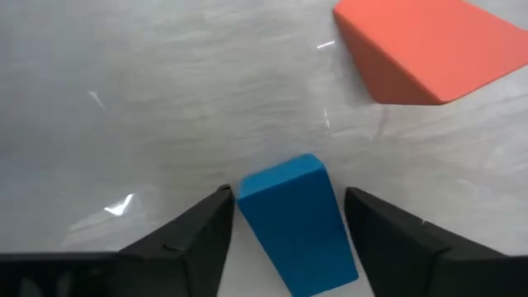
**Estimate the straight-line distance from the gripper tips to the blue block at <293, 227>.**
1.9 centimetres.

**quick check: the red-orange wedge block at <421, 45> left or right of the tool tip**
Right.

